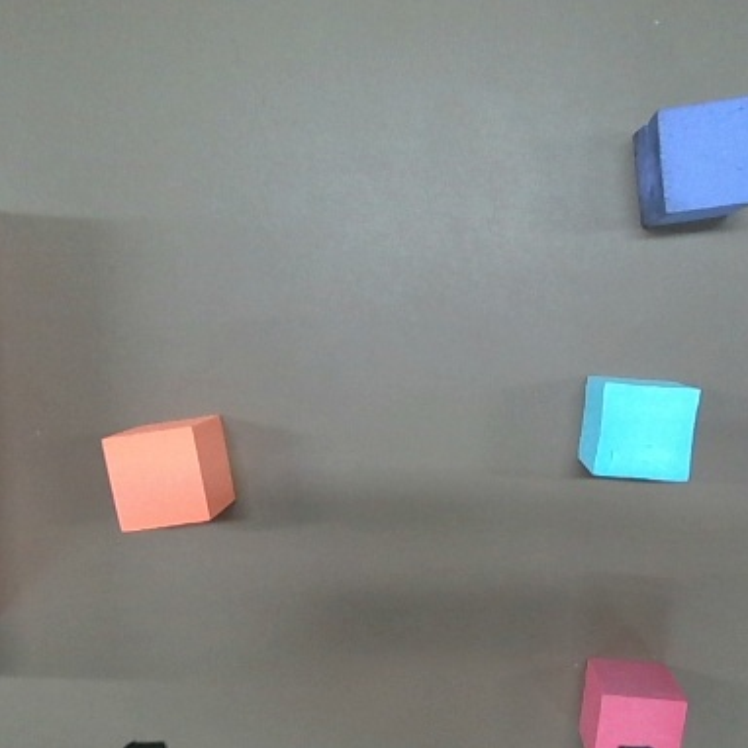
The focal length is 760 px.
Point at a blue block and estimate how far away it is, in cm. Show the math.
Location: (700, 153)
Edges: (692, 105), (707, 218)
Apparent span = sqrt((707 - 692)^2 + (218 - 105)^2) = 114 px
Actual span ≈ 6.3 cm
Distance from the camera = focal length * actual span / apparent span = 760 * 6.3 / 114 = 42.0 cm
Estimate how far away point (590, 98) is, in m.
0.49
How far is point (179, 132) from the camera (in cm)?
49.6
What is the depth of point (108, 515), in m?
0.55
